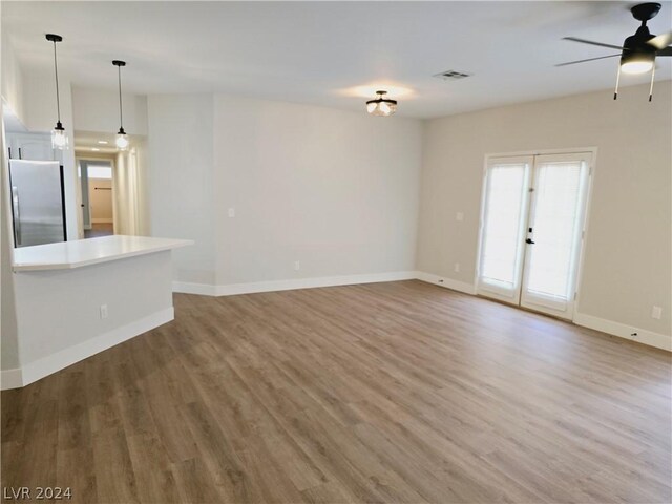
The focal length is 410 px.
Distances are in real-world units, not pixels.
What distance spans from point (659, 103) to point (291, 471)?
507 cm

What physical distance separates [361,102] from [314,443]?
474 centimetres

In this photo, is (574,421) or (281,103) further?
(281,103)

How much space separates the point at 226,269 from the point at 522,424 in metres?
4.40

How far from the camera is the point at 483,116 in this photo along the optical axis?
20.5 ft

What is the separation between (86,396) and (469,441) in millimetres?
2738

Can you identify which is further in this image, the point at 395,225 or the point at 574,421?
the point at 395,225

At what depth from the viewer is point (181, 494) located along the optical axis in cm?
208

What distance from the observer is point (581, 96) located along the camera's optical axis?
501 centimetres

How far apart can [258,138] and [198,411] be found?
13.7ft

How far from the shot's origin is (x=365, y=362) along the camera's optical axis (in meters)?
3.78

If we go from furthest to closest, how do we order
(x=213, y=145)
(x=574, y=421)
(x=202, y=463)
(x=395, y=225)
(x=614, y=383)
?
1. (x=395, y=225)
2. (x=213, y=145)
3. (x=614, y=383)
4. (x=574, y=421)
5. (x=202, y=463)

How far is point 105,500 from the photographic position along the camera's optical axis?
2014mm

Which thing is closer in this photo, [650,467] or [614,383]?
[650,467]

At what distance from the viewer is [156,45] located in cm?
371

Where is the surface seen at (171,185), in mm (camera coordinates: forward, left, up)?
(5965, 2398, 973)

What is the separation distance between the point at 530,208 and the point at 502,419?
3610 mm

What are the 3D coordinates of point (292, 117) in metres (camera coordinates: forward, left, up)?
(6.18, 0.66, 2.04)

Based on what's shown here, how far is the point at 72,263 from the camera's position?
124 inches

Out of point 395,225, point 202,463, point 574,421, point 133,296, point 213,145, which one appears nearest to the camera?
point 202,463

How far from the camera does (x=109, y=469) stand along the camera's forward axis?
2.24 m

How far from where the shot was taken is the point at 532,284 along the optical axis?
5668mm

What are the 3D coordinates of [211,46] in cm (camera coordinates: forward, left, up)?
(369, 112, 185)
